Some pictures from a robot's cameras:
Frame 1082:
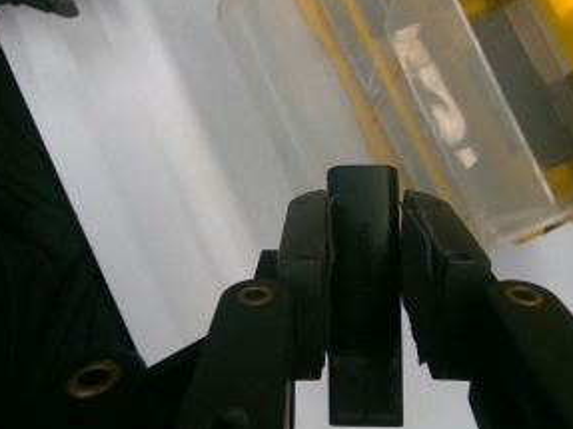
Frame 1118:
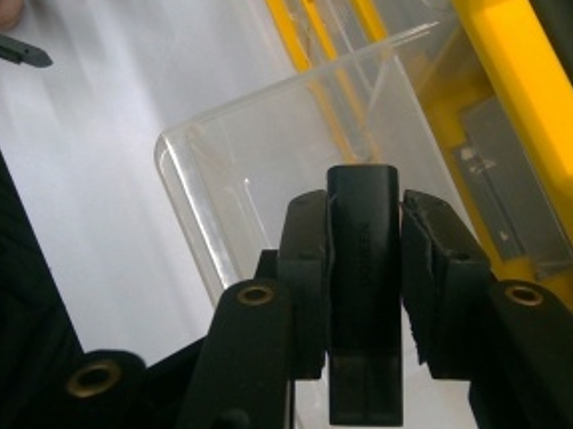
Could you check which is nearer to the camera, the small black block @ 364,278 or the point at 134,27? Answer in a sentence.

The small black block @ 364,278 sits closer.

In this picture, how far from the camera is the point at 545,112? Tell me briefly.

Depth: 11.1 cm.

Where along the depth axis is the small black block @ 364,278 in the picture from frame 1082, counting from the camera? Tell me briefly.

Estimated at 9.5 cm.

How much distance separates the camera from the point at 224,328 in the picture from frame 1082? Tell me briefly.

6.5 cm or so.

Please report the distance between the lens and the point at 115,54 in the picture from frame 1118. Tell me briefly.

44.4 cm from the camera.

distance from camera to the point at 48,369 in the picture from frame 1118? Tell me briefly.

50.0 cm or so.

